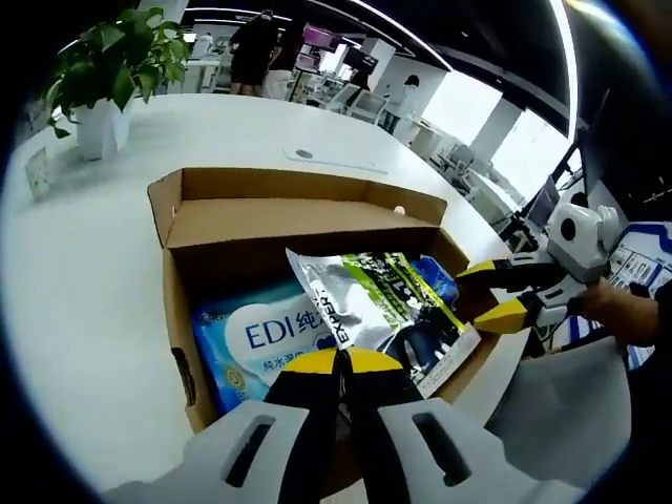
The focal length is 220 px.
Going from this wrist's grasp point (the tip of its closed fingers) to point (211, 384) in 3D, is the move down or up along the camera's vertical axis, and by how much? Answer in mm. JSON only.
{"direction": "down", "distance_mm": 35}

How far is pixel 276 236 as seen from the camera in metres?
0.147

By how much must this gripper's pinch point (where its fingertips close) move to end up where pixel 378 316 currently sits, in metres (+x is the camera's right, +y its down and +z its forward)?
(0.027, -0.004, 0.025)

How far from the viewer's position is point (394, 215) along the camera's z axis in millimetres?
289

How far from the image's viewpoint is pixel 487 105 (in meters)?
3.485

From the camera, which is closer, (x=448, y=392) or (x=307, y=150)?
(x=448, y=392)

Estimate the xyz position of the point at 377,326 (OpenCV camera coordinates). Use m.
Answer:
(0.023, 0.051, 0.142)

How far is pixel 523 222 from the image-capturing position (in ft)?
2.282

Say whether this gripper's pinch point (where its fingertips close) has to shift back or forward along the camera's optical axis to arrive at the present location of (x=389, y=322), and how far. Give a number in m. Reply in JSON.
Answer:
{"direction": "forward", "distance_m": 0.025}

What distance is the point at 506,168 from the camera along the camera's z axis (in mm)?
3557

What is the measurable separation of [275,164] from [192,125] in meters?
0.283

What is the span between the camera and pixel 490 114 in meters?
3.506

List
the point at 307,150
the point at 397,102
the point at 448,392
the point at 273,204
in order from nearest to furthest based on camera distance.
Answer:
1. the point at 448,392
2. the point at 273,204
3. the point at 307,150
4. the point at 397,102

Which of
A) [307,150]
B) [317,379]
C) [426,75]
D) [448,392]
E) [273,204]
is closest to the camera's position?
[317,379]

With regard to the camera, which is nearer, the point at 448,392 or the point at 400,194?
the point at 448,392

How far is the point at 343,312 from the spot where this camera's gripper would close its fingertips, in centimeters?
1.7

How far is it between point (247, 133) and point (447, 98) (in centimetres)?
588.2

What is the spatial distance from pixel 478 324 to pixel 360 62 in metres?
4.099

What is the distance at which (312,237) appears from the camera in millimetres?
167

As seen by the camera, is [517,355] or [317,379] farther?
[517,355]

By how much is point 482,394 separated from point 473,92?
6023mm

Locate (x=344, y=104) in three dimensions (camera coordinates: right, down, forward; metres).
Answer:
(0.021, -1.830, 2.360)

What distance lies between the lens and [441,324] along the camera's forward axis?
0.177 m

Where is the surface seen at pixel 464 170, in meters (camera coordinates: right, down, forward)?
(2.400, -1.576, 3.725)

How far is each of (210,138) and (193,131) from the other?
0.063m

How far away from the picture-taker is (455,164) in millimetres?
3965

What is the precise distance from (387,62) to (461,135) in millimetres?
3210
